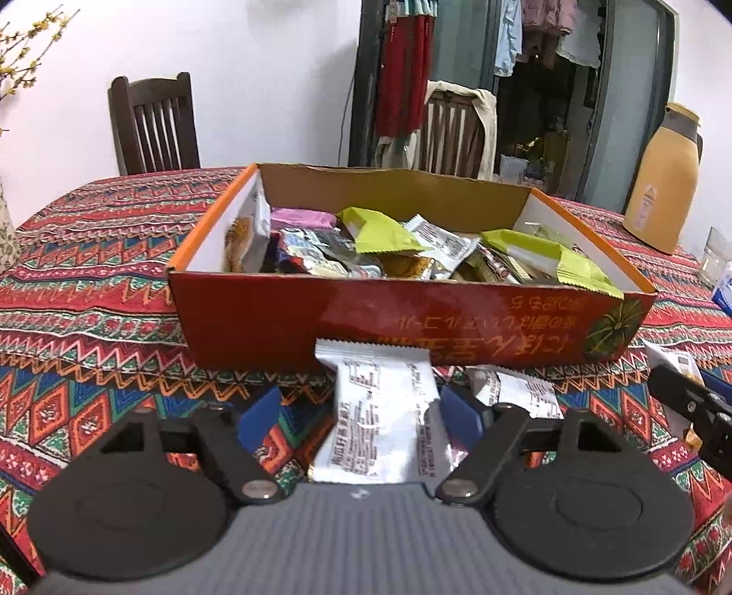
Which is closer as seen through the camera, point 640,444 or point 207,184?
point 640,444

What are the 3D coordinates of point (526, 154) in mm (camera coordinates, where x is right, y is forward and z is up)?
(1859, 3268, 1697)

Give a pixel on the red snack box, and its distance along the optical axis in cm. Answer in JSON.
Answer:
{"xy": [283, 320], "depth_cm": 17.1}

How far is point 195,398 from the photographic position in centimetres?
17.6

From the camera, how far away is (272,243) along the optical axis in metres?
0.221

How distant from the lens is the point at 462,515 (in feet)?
0.170

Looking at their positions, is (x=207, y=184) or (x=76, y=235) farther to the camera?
(x=207, y=184)

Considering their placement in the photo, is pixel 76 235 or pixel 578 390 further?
pixel 76 235

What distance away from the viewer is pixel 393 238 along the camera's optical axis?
0.818ft

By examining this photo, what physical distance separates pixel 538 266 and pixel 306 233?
16.6 centimetres

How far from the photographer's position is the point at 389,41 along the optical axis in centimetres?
111.6

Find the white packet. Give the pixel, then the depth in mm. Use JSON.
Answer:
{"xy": [379, 412], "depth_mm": 144}

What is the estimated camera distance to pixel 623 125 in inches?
64.45

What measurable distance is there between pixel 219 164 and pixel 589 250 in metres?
1.486

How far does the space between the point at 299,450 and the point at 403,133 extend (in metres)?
1.465

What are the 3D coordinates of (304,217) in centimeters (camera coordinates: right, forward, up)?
(-5.6, 32.7, 8.7)

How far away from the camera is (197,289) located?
0.156 m

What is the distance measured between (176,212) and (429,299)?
0.373 metres

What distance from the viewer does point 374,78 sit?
1.326 meters
